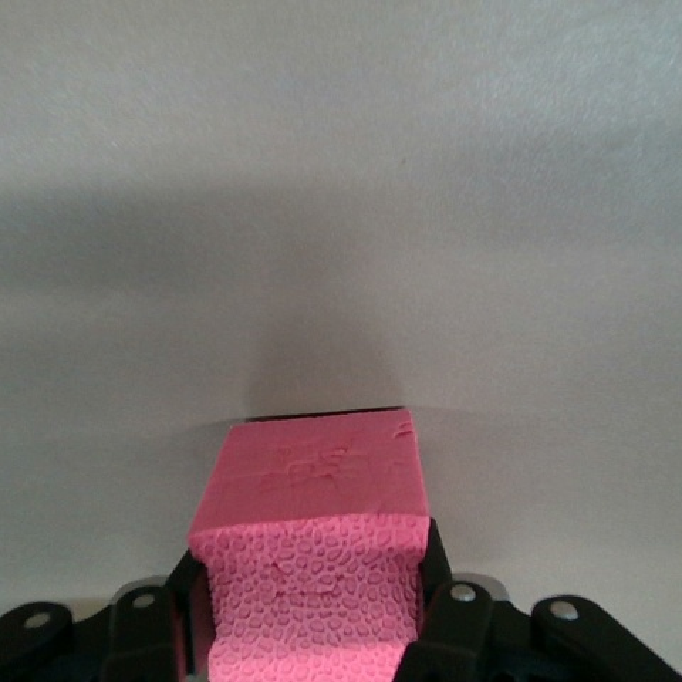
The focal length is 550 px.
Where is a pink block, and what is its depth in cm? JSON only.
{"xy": [310, 533], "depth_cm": 12.7}
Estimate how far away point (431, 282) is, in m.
0.17
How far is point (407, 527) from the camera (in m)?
0.13
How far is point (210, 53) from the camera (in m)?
0.15
